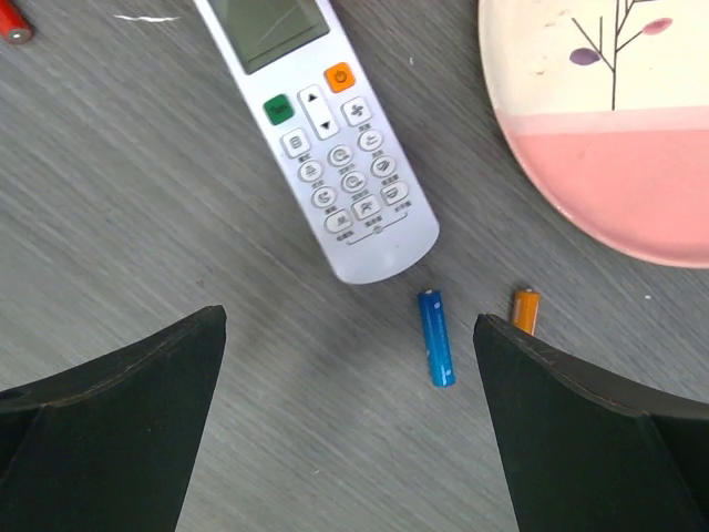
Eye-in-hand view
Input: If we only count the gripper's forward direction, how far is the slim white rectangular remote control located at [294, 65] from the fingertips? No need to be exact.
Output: The slim white rectangular remote control located at [294, 65]: 8 centimetres.
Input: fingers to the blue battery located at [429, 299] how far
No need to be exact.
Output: 5 centimetres from the fingertips.
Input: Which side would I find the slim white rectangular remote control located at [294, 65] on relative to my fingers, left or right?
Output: My answer: left.
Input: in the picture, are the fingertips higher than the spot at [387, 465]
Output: Yes.
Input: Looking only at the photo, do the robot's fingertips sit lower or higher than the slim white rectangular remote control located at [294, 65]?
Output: In the photo, the robot's fingertips appear lower than the slim white rectangular remote control located at [294, 65].
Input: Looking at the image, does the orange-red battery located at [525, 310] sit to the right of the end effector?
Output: Yes.
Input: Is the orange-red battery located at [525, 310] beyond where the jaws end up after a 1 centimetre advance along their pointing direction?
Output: Yes.
